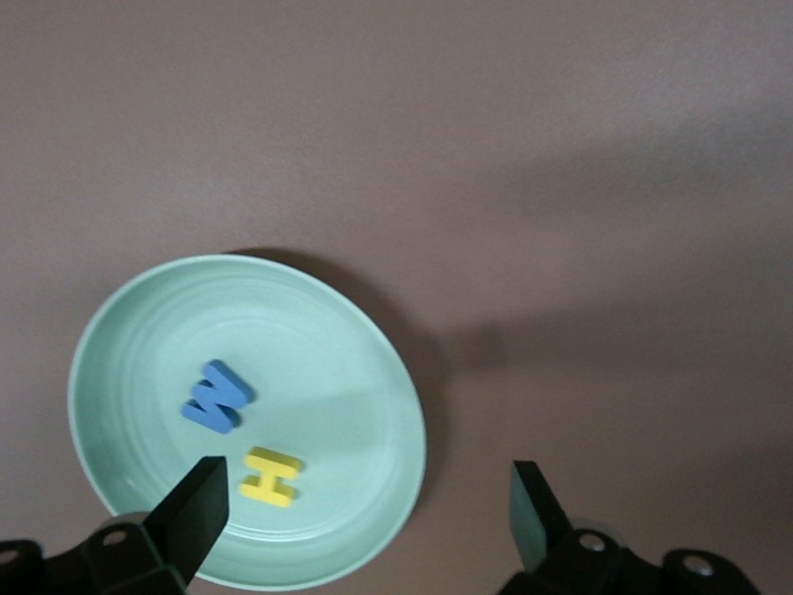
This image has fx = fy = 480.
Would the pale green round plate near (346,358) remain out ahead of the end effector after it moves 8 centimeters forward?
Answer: Yes
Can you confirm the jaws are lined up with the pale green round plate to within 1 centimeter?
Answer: No
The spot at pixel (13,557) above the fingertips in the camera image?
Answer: No
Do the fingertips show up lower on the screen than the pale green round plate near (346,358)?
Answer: Yes
